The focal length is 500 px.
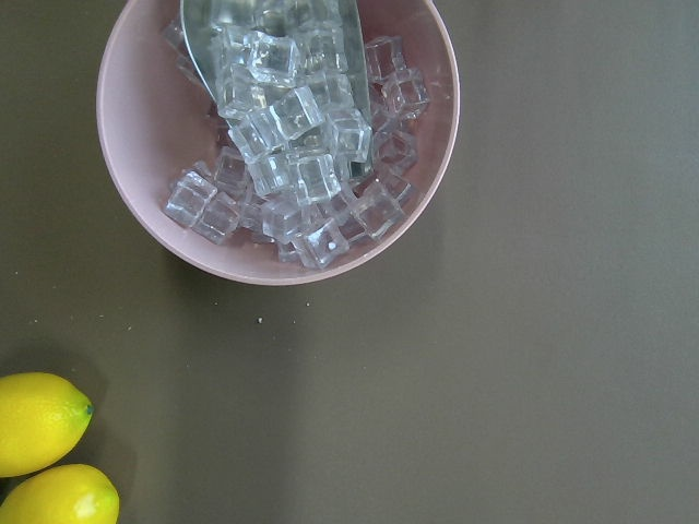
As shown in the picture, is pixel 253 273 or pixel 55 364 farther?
pixel 55 364

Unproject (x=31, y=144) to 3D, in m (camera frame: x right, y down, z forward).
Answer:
(-0.243, -0.088, 0.382)

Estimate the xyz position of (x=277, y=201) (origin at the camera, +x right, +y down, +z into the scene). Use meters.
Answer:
(-0.042, -0.034, 0.291)

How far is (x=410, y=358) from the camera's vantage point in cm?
36.5

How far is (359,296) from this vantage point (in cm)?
36.7

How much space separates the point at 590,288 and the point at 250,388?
25.5 cm

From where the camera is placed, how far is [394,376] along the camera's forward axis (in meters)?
0.366

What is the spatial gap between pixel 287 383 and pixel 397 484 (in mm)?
107

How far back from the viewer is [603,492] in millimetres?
357

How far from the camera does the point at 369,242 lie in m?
0.290

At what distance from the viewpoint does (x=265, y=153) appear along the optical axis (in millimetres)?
285

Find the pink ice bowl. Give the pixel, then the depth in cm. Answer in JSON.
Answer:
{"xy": [280, 141], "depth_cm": 28.1}

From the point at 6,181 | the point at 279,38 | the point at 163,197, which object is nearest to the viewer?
the point at 279,38

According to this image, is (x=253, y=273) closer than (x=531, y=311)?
Yes

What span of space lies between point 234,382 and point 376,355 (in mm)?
107

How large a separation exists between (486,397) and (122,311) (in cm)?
27.5

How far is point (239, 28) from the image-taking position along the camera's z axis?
0.283m

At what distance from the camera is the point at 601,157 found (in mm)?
357
